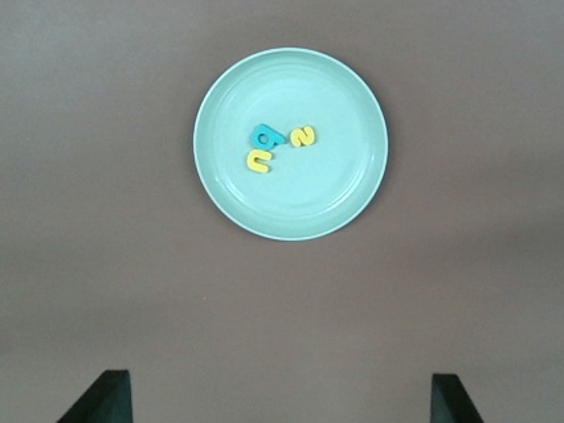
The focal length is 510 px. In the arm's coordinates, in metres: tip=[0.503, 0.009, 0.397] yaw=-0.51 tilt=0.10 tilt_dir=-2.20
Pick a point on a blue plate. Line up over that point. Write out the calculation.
Blue plate: at (318, 187)
Spot straight below the gripper: (310, 174)
Error right in the picture ≈ 0.008 m
Error up in the picture ≈ -0.014 m
Picture right, in the arm's axes = (cos(yaw), sin(yaw)) = (cos(-0.51), sin(-0.51)) = (0.873, -0.488)
Picture up, in the arm's axes = (-sin(yaw), cos(yaw)) = (0.488, 0.873)
Move = error right × picture right + error up × picture up = 0.008 × (0.873, -0.488) + (-0.014) × (0.488, 0.873) = (0.000, -0.016) m
Goal = tip + move = (0.503, 0.009) + (0.000, -0.016) = (0.503, -0.007) m
Length of the move = √(0.000² + (-0.016)²) = 0.016 m
Lined up before the move (within 0.02 m)? 0.016 < 0.02, so yes
